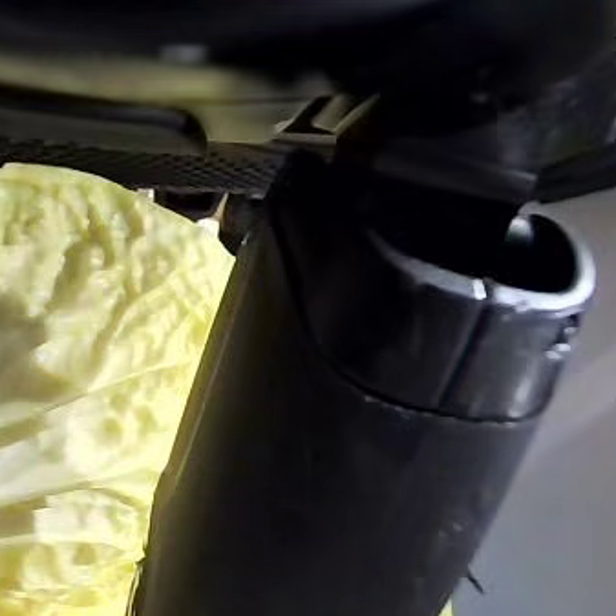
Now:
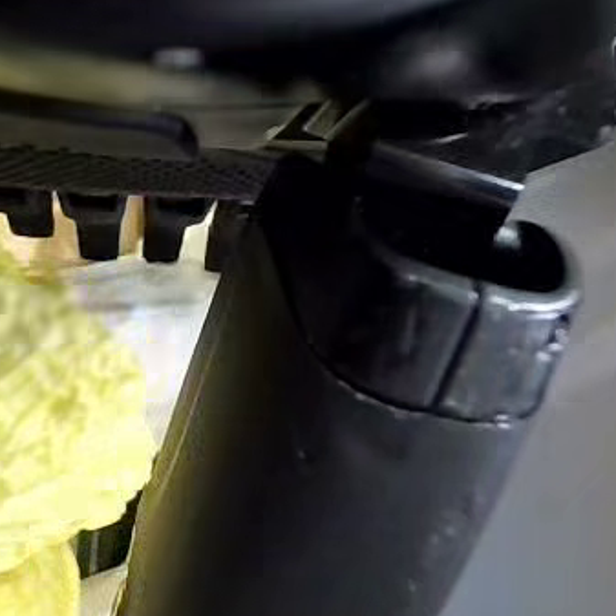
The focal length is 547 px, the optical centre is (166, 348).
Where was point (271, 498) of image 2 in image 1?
on the gripper
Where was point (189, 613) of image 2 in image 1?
on the gripper
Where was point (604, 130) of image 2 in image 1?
on the gripper
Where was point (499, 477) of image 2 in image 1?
on the gripper
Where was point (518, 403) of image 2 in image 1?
on the gripper
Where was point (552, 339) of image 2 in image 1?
on the gripper
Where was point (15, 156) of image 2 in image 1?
on the gripper
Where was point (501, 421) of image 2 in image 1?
on the gripper
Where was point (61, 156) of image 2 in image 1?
on the gripper
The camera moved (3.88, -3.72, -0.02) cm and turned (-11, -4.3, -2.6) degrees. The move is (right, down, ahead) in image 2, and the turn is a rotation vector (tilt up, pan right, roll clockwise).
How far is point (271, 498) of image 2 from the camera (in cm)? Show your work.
In image 1: it moves with the camera, so can't triangulate
Depth by eye ≈ 5.6 cm
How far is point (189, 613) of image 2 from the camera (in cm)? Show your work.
In image 1: it moves with the camera, so can't triangulate
Depth by eye ≈ 6.7 cm
